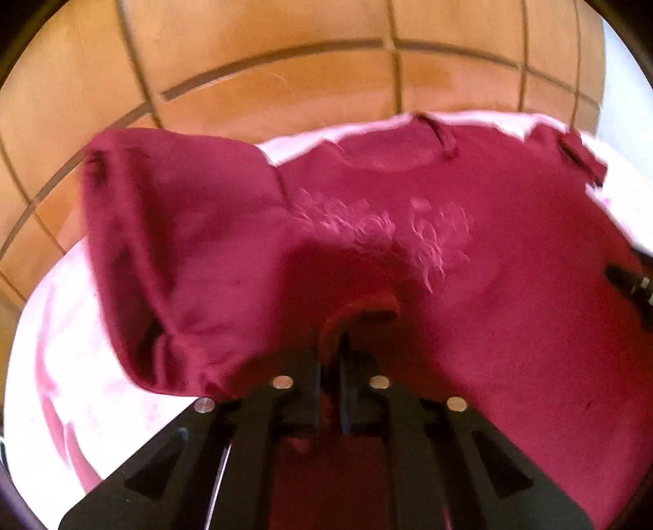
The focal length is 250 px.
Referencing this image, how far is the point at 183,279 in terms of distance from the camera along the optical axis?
0.397ft

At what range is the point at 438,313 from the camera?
129 mm

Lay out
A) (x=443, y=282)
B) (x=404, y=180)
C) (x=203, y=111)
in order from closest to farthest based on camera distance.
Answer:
1. (x=443, y=282)
2. (x=404, y=180)
3. (x=203, y=111)

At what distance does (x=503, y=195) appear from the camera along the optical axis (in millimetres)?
177

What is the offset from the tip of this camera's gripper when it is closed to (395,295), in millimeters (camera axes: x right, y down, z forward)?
(38, -22, 6)

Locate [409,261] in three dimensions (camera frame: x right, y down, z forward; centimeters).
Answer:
(5.2, -0.7, 15.2)

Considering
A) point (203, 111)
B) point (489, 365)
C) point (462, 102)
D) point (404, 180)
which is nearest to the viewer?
point (489, 365)

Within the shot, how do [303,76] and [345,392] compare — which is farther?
[303,76]

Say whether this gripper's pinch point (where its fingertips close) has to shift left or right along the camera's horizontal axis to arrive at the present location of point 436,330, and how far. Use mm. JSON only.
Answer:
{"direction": "right", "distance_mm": 58}

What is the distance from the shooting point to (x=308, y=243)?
168mm

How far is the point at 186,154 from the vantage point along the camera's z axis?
114mm

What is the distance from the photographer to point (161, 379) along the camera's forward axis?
10.7 centimetres

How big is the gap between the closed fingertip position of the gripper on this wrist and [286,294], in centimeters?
3.3

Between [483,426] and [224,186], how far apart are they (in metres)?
0.168

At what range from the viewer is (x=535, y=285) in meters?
0.123

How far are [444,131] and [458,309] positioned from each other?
22.3 cm

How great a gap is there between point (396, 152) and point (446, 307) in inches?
6.69

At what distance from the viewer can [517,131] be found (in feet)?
0.952

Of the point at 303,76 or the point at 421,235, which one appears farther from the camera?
the point at 303,76

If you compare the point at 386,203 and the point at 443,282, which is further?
the point at 386,203

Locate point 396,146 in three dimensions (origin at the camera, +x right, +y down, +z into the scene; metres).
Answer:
(0.072, -0.132, 0.232)

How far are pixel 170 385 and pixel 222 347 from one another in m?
0.041

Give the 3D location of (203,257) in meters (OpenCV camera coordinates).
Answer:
(-0.069, -0.008, 0.129)

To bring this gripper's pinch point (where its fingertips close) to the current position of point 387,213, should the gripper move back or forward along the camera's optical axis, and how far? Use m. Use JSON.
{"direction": "forward", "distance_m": 0.050}

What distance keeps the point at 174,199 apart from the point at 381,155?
192 mm

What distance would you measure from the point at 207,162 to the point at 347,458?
0.173 m

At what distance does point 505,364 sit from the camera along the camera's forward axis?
4.02 inches
